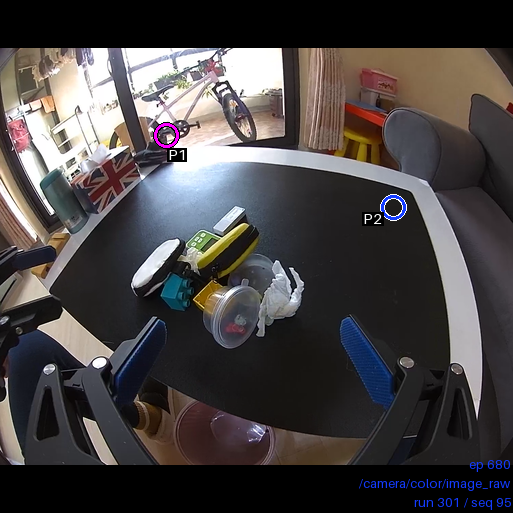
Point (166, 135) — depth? In this image, the depth of point (166, 135) is roughly 133.5 cm.
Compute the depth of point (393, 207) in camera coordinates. The estimated depth of point (393, 207) from the camera is 32.0 cm.
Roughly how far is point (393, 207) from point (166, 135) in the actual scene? The distance from point (393, 207) to point (166, 135) is 162.9 cm.
